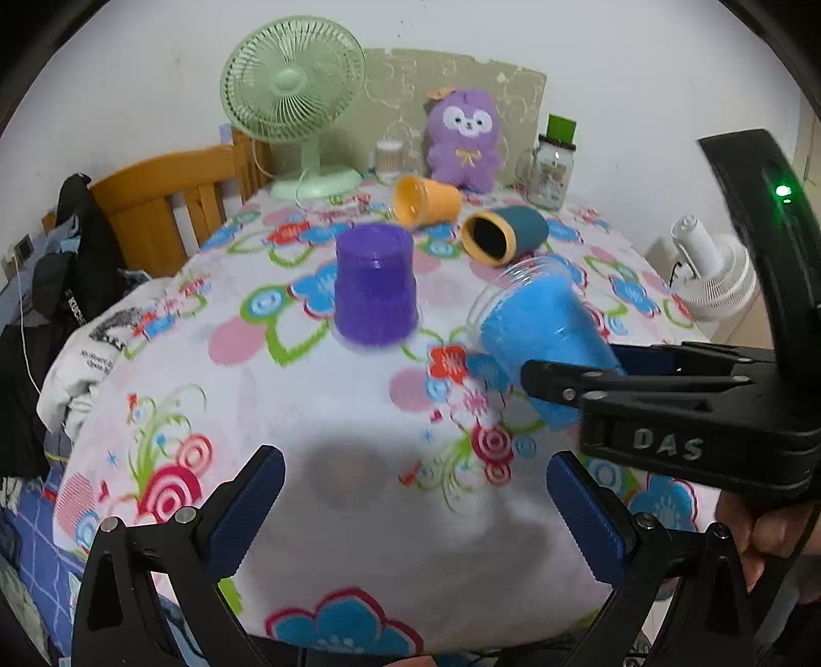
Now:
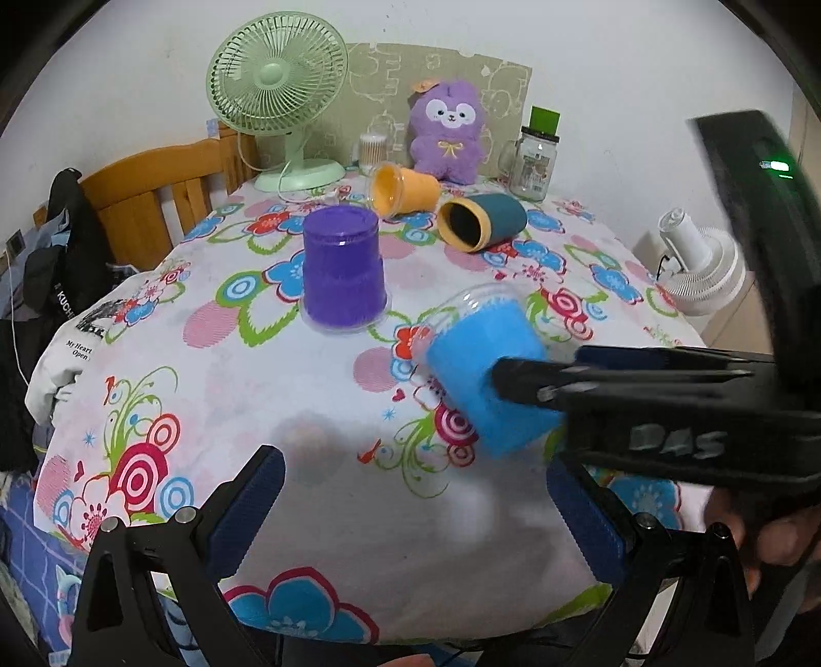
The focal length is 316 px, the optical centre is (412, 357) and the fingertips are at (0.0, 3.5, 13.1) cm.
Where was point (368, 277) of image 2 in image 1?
[404, 299]
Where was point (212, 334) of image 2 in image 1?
[239, 352]
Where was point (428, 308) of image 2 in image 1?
[458, 326]
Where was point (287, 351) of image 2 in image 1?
[320, 370]
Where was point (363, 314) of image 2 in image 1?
[395, 332]
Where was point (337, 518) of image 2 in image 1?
[380, 539]
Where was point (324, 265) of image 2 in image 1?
[358, 285]
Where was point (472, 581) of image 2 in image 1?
[509, 591]
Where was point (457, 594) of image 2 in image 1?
[495, 604]
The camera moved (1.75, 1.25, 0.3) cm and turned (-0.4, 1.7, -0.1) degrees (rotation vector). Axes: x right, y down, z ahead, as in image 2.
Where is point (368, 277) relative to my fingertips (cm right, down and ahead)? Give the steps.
In image 1: (404, 299)
Lens distortion: small
With the camera's turn undone = (404, 299) rotated by (0.4, -1.7, 0.1) degrees = (395, 297)
Disparity in x = 395 - 368 = 27 px
Pixels from centre = 395 - 412 = -17 px
Depth = (focal length · move right - pixels from centre · move ahead) / disparity = (316 · 1.75 - (-17) · 0.3) / 27 = (553 - (-5.1)) / 27 = 558.1 / 27 = 20.7 cm
Right of the camera ≈ -3.0 cm
Down from the camera ≈ -5.4 cm
From the fingertips = (right, down, depth) - fingertips = (-3.0, -5.4, 20.7) - (0.0, 3.5, 13.1) = (-3.0, -8.9, 7.6) cm
Would the fingertips close on that exact spot? no
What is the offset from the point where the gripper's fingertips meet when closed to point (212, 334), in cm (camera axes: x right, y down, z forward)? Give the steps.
In image 1: (239, 352)
Lens distortion: too large to triangulate
Depth by eye ≈ 22.2 cm
Right of the camera ≈ -16.5 cm
Down from the camera ≈ -1.9 cm
From the fingertips = (right, down, depth) - fingertips = (-16.5, -1.9, 22.2) - (0.0, 3.5, 13.1) = (-16.5, -5.4, 9.1) cm
Would the fingertips close on that exact spot? no
